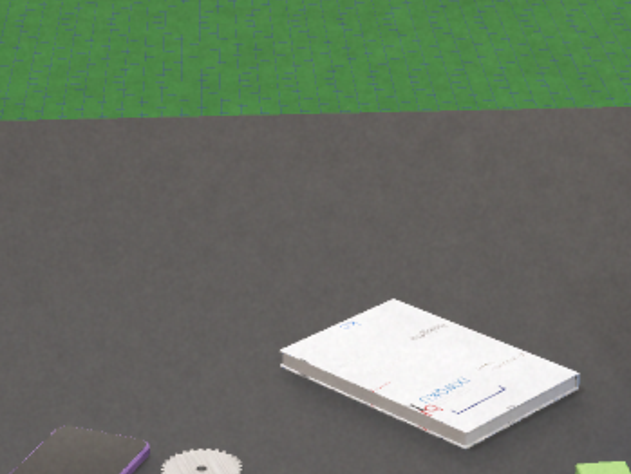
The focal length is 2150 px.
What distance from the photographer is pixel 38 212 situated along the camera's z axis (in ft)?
6.11

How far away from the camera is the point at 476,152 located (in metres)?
1.99

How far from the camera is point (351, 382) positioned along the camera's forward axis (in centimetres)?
153.8

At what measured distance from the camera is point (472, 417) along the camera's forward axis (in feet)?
4.88

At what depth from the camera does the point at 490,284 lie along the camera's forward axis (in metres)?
1.72
